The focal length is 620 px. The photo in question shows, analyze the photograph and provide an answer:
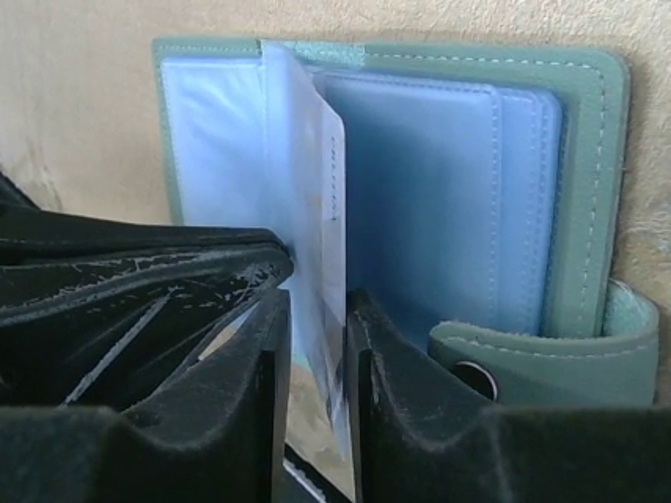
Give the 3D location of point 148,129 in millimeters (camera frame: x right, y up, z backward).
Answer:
(-74, 48, -242)

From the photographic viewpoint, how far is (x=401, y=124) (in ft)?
0.45

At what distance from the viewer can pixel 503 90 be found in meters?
0.12

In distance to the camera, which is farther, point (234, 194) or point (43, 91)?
point (43, 91)

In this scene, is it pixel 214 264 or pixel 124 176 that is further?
pixel 124 176

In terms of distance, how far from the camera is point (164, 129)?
0.22 meters

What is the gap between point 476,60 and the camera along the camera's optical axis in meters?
0.12

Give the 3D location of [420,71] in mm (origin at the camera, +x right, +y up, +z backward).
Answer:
(18, 39, -132)

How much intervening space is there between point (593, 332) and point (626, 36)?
5.3 centimetres

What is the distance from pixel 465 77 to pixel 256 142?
7.6cm

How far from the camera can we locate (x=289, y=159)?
0.17 m

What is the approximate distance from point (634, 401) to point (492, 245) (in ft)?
0.13

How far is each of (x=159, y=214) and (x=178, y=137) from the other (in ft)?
0.20

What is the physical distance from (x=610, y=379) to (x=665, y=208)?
3.0 centimetres

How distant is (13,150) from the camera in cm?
40.8

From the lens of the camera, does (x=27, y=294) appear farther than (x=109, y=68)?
No

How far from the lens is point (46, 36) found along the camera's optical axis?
0.30 meters

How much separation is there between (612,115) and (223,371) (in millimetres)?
76

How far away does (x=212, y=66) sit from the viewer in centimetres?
18.4

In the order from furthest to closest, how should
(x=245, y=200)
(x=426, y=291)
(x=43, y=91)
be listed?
(x=43, y=91) → (x=245, y=200) → (x=426, y=291)

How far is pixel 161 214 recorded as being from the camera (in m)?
0.26

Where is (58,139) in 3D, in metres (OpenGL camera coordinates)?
(-0.150, 0.061, -0.329)

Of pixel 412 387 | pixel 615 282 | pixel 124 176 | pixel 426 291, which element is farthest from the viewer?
pixel 124 176
